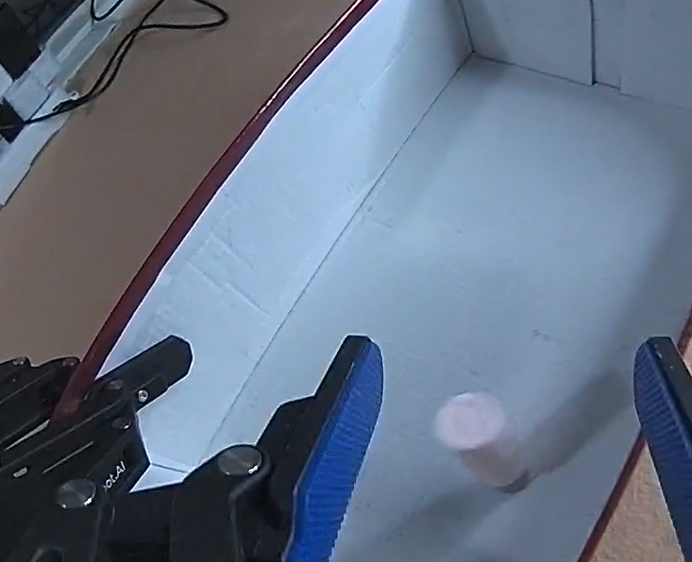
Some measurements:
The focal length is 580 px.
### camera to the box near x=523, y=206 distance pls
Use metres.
0.286 m

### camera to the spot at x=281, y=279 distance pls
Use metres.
0.291 m

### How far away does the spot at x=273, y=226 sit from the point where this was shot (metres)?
0.270 m

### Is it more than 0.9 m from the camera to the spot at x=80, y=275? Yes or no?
no

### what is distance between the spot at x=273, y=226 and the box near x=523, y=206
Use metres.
0.126 m

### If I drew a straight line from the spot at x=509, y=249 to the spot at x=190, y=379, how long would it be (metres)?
0.166 m

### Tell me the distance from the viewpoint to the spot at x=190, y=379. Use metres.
0.261 m

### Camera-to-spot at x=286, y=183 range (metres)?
0.265 m

